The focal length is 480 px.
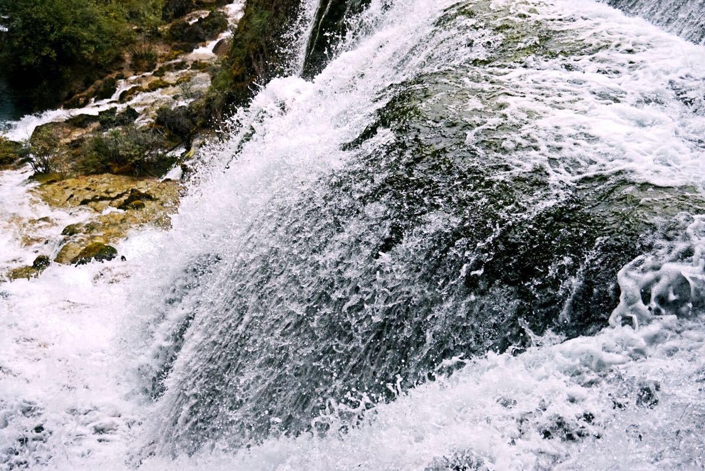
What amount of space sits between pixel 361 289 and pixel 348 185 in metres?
0.93

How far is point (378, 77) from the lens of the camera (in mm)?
5316

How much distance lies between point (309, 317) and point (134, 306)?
10.4 feet

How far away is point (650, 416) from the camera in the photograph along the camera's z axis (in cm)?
217

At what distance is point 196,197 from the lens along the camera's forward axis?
6973 mm

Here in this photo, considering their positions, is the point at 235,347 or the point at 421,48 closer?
the point at 235,347

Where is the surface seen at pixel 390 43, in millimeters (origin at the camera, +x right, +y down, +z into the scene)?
(466, -2328, 5848)

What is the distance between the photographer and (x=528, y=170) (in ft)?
11.1

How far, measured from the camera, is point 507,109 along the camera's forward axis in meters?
3.96

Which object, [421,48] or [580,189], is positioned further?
[421,48]

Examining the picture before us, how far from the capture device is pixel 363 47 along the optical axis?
20.7 ft

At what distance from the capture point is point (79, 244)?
7.68 m

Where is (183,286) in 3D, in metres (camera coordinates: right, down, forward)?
(-1.86, 0.56, 5.30)

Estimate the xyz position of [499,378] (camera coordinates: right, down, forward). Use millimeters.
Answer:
(804, 783, 2637)

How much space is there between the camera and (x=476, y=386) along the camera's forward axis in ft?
8.82

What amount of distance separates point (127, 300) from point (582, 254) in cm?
539

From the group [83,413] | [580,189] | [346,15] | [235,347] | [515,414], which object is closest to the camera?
[515,414]

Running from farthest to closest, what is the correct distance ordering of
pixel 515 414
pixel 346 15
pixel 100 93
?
pixel 100 93 > pixel 346 15 > pixel 515 414

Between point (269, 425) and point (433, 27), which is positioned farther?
point (433, 27)

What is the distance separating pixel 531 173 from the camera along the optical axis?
133 inches

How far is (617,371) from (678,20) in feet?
12.3

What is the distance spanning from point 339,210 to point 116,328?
12.0 feet

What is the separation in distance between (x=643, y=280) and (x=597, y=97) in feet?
6.26
